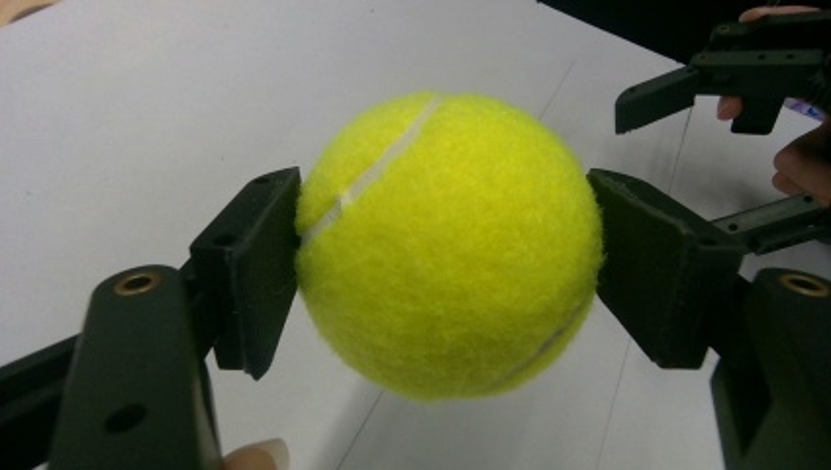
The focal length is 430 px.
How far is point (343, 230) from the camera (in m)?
0.09
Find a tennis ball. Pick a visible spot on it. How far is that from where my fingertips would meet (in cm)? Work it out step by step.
Where the fingertips would meet: at (434, 216), depth ~ 10.8 cm
Tennis ball: at (449, 241), depth ~ 7.9 cm
Ahead = object depth - fingertip depth = 7.9 - 10.8 = -2.9 cm
Right of the fingertips ~ 0.2 cm
Down from the fingertips ~ 0.6 cm
Straight-line distance = sqrt(ahead**2 + right**2 + down**2) = sqrt((-2.9)**2 + 0.2**2 + 0.6**2) = 3.0 cm
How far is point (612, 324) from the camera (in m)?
0.21
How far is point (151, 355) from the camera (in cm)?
5.8
